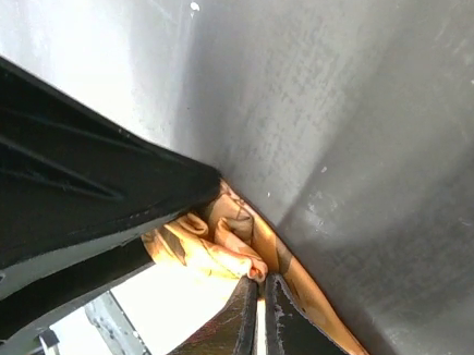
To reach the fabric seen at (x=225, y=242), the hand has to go left.
